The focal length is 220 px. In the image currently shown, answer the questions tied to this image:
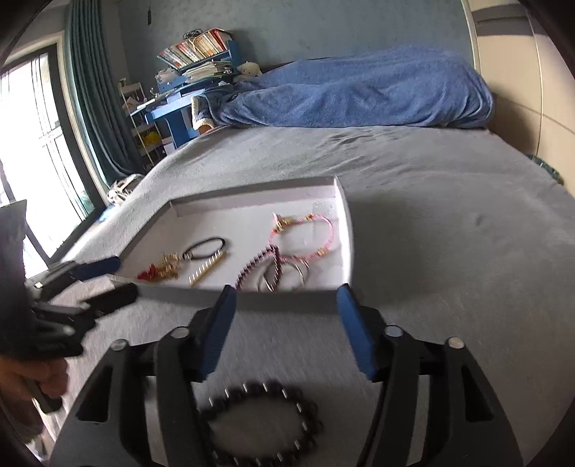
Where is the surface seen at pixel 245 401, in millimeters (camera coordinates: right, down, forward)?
(-28, 122, 127)

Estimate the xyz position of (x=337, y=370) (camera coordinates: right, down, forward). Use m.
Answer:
(0.039, 0.099, 0.137)

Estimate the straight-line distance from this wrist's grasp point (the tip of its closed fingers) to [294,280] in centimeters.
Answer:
8.4

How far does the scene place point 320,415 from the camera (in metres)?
0.112

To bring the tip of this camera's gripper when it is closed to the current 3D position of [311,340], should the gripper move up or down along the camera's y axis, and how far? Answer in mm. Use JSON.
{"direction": "down", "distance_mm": 47}

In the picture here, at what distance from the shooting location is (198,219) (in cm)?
34.7

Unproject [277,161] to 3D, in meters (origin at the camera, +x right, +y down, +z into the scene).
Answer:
(-0.017, -0.172, 0.493)

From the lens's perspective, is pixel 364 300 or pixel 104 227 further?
pixel 104 227

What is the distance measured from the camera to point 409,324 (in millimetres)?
151

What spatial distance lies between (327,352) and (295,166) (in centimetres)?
38.6

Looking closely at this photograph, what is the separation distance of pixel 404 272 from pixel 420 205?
13.6 centimetres

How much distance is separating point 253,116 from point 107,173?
1502 mm

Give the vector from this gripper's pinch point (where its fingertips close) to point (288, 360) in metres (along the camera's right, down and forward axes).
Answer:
(0.002, 0.060, 0.022)

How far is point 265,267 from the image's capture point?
0.235 meters

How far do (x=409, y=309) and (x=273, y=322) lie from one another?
0.119 m

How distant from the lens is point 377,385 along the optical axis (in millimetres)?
119

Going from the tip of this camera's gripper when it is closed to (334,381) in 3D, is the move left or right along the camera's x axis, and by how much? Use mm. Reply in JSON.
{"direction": "right", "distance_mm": 35}

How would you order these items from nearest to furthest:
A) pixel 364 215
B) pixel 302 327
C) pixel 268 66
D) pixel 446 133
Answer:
pixel 302 327 < pixel 364 215 < pixel 446 133 < pixel 268 66

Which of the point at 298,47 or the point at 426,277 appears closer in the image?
the point at 426,277

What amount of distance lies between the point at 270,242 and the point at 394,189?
8.46 inches

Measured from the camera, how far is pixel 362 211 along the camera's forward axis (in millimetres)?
286

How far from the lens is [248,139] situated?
0.742 m

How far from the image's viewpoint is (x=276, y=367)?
0.487 feet

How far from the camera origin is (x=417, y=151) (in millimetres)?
437

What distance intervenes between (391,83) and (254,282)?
943mm

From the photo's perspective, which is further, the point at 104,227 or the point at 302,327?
the point at 104,227

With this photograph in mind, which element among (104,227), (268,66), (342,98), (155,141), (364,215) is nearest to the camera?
(364,215)
